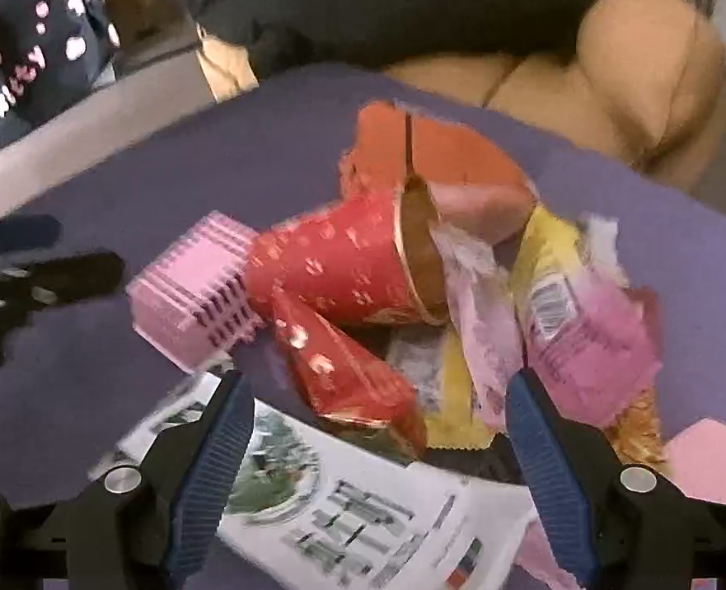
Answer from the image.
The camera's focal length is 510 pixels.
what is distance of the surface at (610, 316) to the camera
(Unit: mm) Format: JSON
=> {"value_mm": 169}
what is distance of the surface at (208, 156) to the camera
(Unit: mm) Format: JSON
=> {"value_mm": 386}
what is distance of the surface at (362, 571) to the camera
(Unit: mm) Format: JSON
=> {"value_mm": 123}
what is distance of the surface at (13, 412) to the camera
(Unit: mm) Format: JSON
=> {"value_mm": 220}
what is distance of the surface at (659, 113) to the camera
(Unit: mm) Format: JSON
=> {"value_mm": 394}
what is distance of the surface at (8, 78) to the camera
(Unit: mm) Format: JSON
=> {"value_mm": 1246}
